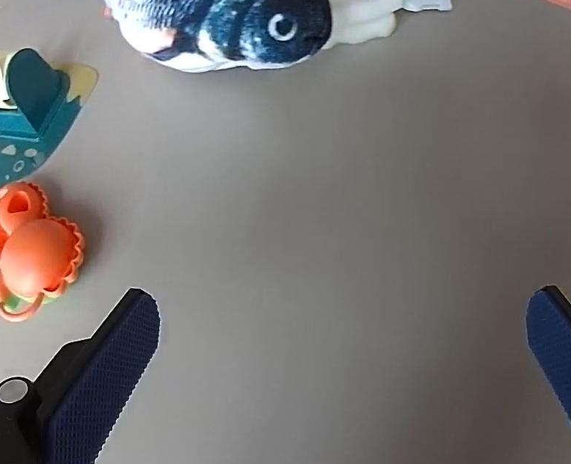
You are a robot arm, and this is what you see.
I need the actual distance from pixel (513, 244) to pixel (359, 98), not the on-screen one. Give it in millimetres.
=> 108
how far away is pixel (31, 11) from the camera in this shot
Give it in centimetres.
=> 30.7
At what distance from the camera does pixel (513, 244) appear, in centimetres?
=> 18.2
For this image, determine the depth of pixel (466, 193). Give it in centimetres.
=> 19.6
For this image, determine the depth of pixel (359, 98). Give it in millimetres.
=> 226
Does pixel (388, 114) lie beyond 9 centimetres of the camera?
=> Yes.
